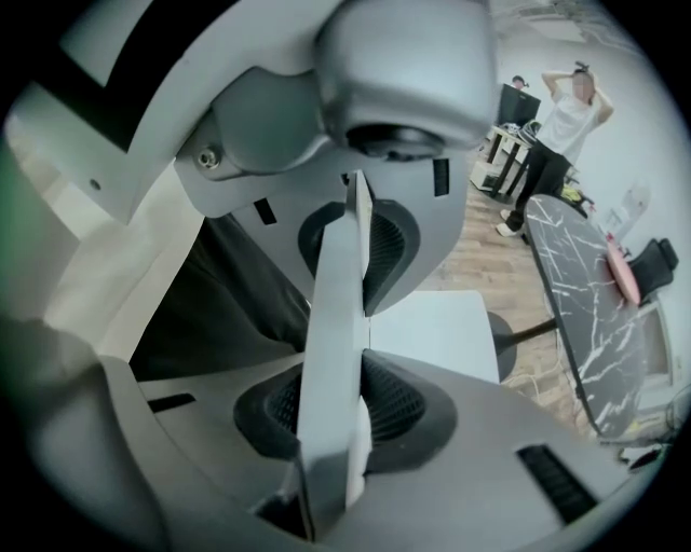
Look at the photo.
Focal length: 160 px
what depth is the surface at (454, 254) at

It's 106.8 centimetres away.

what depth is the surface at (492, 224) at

It's 120.4 centimetres away.

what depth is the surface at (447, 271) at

It's 100.6 centimetres away.

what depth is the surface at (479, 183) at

It's 144.1 centimetres away.

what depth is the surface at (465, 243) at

It's 111.7 centimetres away.

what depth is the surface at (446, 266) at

It's 102.5 centimetres away.

